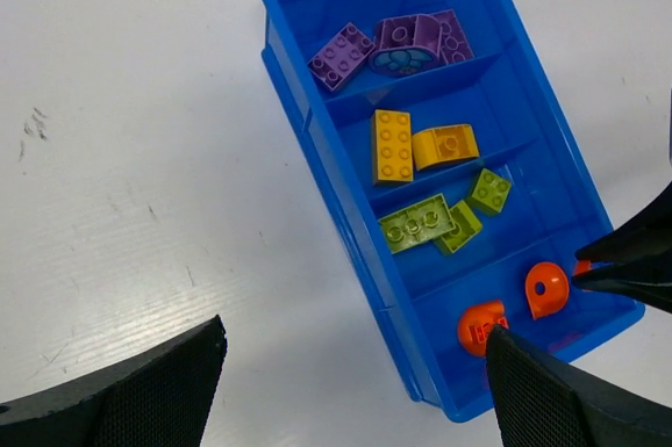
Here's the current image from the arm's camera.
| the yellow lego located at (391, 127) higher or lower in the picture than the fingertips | higher |
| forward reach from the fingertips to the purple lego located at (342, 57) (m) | 0.315 |
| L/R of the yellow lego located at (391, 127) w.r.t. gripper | right |
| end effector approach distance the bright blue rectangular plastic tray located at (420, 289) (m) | 0.168 |
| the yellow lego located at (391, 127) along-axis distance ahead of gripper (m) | 0.272 |
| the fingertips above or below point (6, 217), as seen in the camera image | below |
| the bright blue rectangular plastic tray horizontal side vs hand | right |
